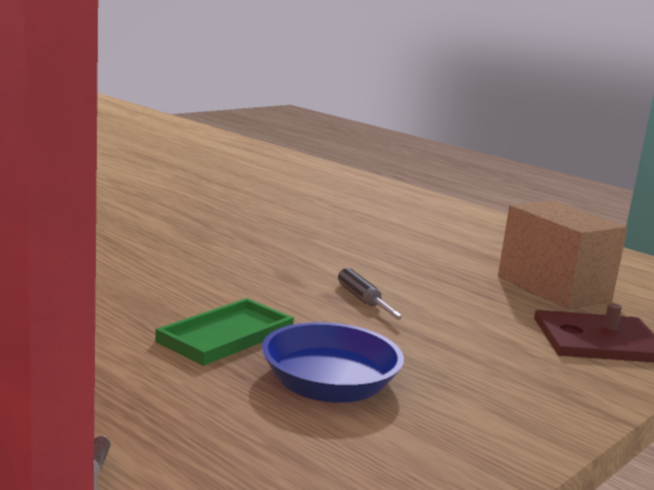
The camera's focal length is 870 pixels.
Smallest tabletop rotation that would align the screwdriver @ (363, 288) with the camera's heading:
28°
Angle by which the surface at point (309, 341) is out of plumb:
33°
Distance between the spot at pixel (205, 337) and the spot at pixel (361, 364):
14cm
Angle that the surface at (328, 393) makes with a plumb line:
32°
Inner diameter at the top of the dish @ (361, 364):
10cm
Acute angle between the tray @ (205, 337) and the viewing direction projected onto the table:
37°
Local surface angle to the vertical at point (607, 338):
90°
